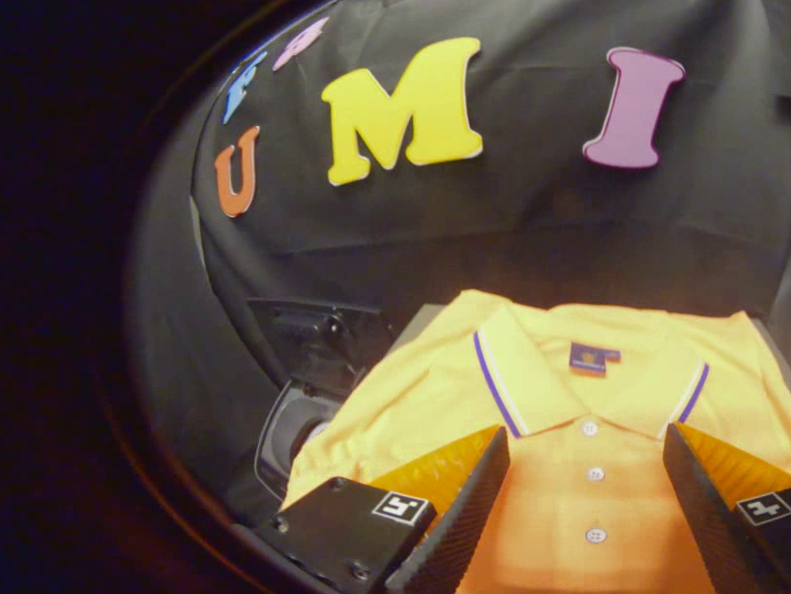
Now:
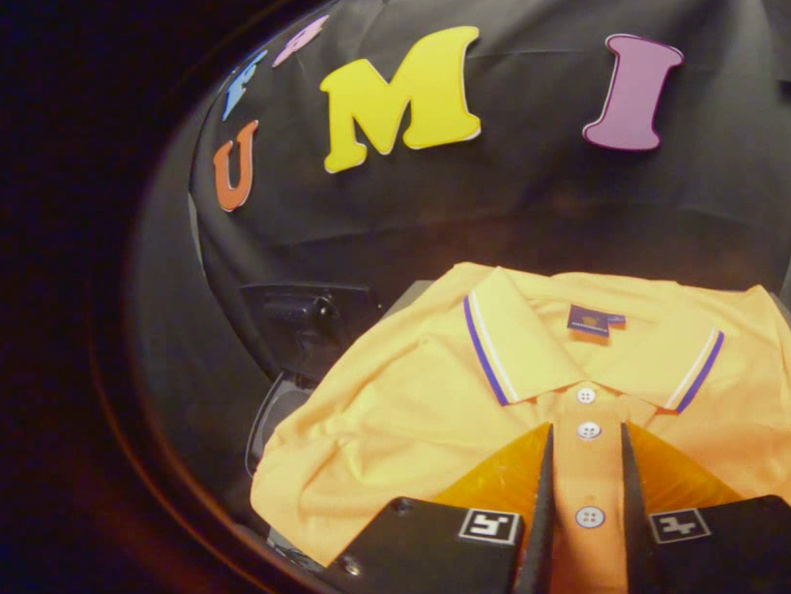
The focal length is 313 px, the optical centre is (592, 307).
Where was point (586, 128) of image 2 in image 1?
[586, 145]
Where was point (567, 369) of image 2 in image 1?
[570, 403]
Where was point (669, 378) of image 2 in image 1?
[661, 410]
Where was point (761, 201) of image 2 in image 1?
[756, 219]
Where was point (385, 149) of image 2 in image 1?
[388, 163]
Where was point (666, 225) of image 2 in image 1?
[663, 241]
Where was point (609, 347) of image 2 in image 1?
[607, 382]
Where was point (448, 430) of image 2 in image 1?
hidden
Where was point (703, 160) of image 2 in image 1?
[700, 177]
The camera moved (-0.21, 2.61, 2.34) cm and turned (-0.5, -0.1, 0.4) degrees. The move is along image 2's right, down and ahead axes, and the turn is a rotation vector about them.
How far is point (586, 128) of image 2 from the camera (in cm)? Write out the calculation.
Same point in image 1: (586, 145)
Lens distortion: too large to triangulate
Depth ≈ 46.8 cm
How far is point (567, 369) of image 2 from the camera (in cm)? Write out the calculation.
Same point in image 1: (570, 403)
Lens distortion: too large to triangulate
Depth ≈ 17.1 cm
